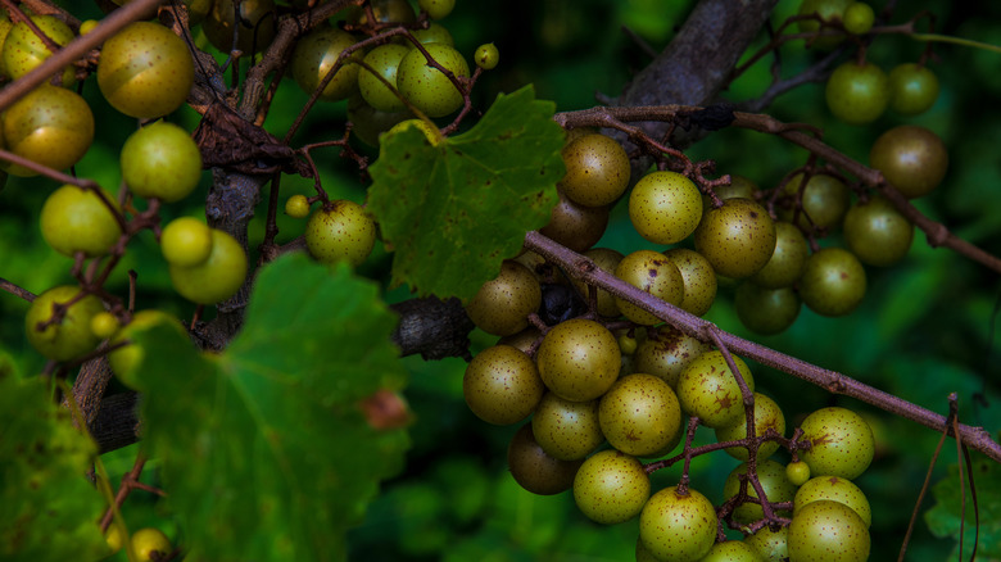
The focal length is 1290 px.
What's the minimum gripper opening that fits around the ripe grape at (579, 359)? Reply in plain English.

It measures about 21 mm.

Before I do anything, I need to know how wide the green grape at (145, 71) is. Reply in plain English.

About 22 mm across.

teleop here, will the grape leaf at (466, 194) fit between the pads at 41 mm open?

No.

